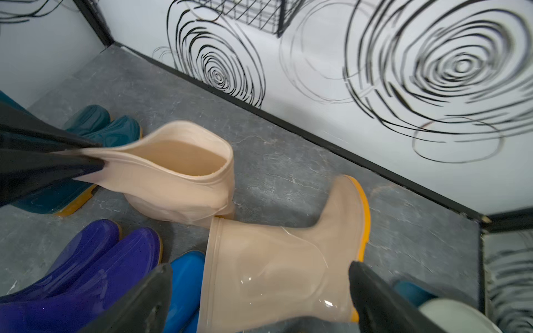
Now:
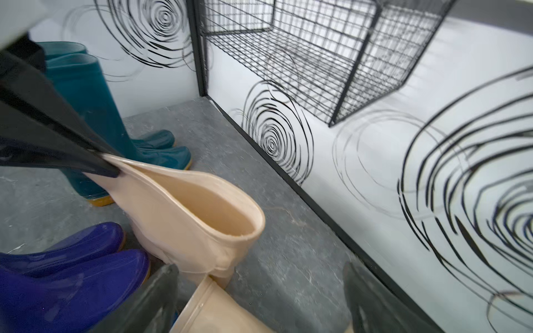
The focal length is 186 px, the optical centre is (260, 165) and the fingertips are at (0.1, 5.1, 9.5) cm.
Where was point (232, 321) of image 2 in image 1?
[247, 235]
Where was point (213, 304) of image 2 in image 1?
[227, 232]
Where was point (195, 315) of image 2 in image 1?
[218, 245]
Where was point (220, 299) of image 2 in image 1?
[231, 226]
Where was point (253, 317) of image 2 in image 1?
[261, 225]
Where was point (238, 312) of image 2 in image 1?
[249, 228]
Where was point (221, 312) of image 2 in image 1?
[236, 234]
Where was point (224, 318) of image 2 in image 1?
[240, 237]
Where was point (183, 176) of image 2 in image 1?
[154, 139]
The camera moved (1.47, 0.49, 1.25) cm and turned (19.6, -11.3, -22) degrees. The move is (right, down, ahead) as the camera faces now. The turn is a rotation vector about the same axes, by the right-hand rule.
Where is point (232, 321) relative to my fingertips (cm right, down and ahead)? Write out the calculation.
In image 1: (247, 235)
Lens distortion: small, but non-square pixels can throw off triangulation
Depth by eye ≈ 24.4 cm
Right of the camera ≈ -3.7 cm
Down from the camera ≈ 19.1 cm
From the fingertips = (right, down, depth) - fingertips = (-3.7, 19.1, 24.4) - (0.1, 5.1, 9.5) = (-3.8, 14.0, 14.9) cm
Would the fingertips close on that exact spot? no
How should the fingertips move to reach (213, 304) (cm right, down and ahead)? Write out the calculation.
In image 1: (227, 232)
Lens distortion: small, but non-square pixels can throw off triangulation
Depth by eye ≈ 24.9 cm
Right of the camera ≈ -6.4 cm
Down from the camera ≈ 17.4 cm
From the fingertips = (right, down, depth) - fingertips = (-6.4, 17.4, 24.9) - (0.1, 5.1, 9.5) = (-6.5, 12.3, 15.4) cm
Would the fingertips close on that exact spot? no
